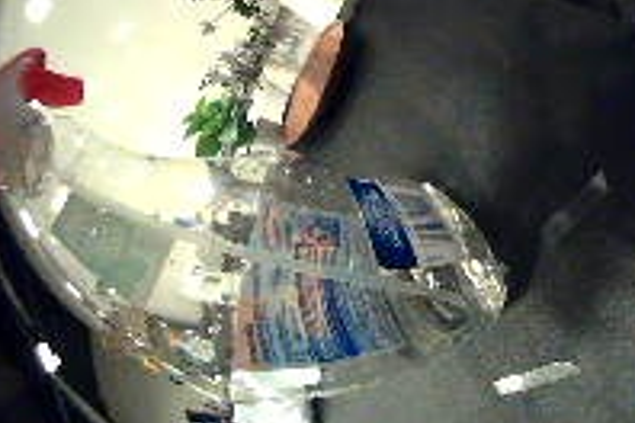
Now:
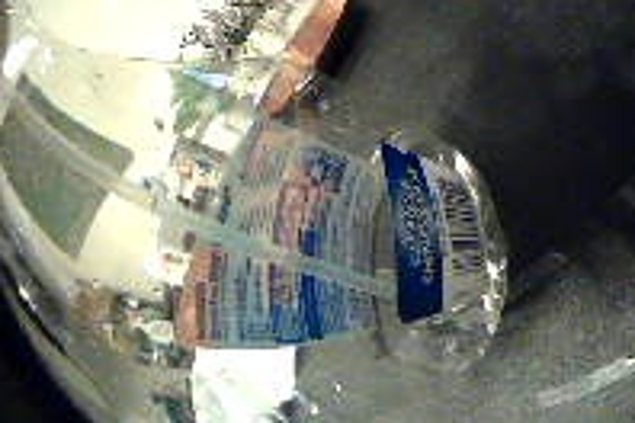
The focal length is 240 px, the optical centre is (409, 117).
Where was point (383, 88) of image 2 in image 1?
[379, 119]
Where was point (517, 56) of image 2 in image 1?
[480, 90]
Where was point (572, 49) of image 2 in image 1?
[525, 81]
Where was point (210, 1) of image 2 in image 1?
[220, 47]
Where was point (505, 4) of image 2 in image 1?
[472, 38]
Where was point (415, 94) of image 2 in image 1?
[403, 126]
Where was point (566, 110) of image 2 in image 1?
[516, 140]
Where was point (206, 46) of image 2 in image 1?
[224, 85]
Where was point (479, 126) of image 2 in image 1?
[450, 155]
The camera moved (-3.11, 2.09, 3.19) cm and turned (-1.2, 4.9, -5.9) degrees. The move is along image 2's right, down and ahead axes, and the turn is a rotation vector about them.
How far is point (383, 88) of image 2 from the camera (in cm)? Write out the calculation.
In image 1: (379, 119)
Lens distortion: small
With the camera's turn undone = (379, 119) rotated by (1.2, -4.9, 5.9) degrees = (358, 110)
Shift in x = 358 − 383 = -25 px
Pixels from centre = 358 − 409 = -51 px
Depth = (focal length × move right − pixels from centre × move ahead) ÷ shift = (240 × (-3.11) − (-51) × 3.19) ÷ (-25) = (-746.4 − (-162.69)) ÷ (-25) = -583.71 ÷ (-25) = 23.3 cm
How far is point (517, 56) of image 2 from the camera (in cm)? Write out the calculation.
In image 1: (480, 90)
Lens distortion: too large to triangulate
Depth ≈ 14.9 cm
